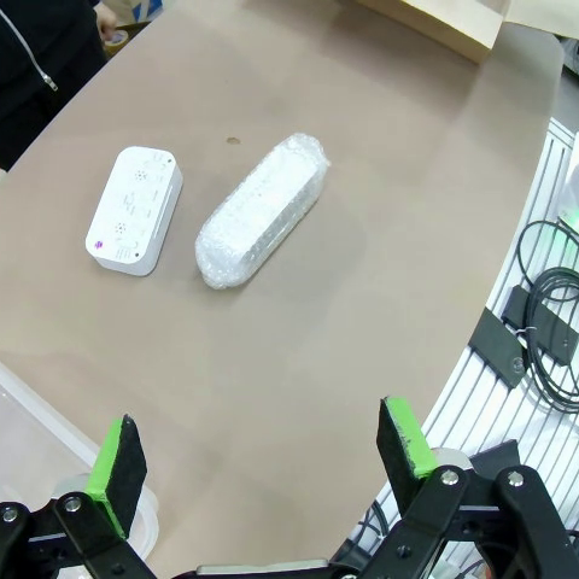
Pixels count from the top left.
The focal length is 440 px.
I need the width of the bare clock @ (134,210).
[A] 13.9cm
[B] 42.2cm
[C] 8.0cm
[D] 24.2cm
C
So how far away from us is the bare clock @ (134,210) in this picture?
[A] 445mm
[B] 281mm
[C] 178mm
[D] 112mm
A
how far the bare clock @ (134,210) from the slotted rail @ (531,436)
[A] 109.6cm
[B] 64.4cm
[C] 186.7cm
B
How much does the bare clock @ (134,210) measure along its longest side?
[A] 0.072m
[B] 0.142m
B
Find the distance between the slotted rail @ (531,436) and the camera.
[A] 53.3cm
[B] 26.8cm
A
